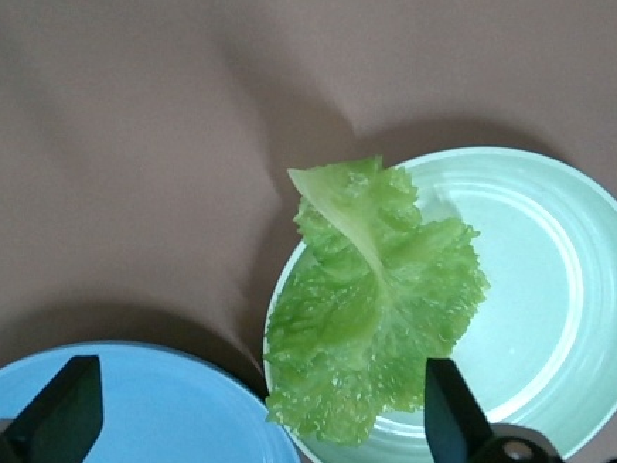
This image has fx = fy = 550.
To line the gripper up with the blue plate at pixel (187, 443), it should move 4.7 cm left and 8.4 cm down.
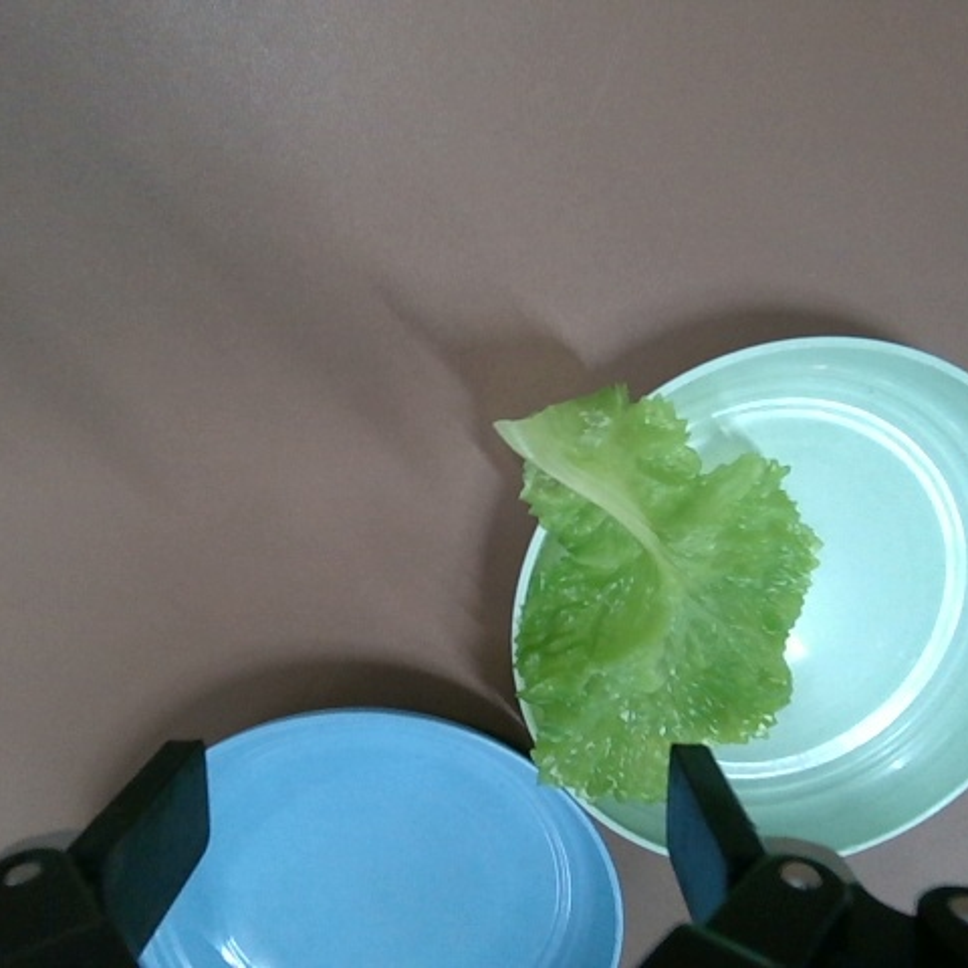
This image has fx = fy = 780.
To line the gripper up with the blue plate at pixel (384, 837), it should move 2.8 cm left and 7.7 cm down.
